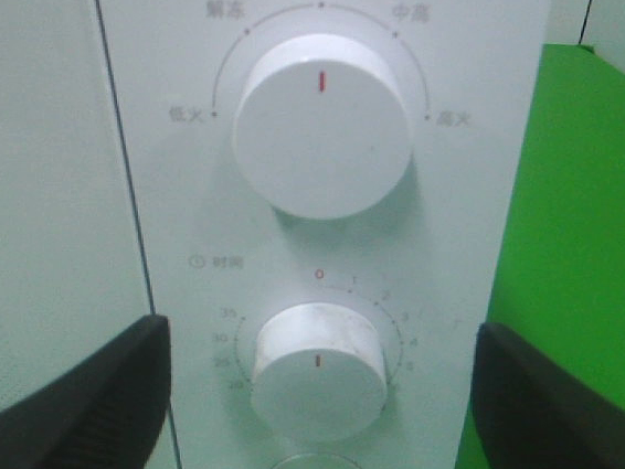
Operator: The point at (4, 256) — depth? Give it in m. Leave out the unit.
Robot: 0.143
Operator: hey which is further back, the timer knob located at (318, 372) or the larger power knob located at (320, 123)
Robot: timer knob
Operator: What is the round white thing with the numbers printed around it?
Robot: It is the timer knob of a microwave.
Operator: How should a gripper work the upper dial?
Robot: Grip its sides and twist gently.
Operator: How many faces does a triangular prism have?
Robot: A triangular prism has five faces.
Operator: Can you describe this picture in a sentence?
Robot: A close-up shows a white microwave control panel with two round white dials and Chinese labels, with dark gripper fingers at the left and right edges and a green surface on the right.
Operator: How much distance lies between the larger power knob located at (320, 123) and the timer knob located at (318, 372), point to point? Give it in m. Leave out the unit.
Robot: 0.068
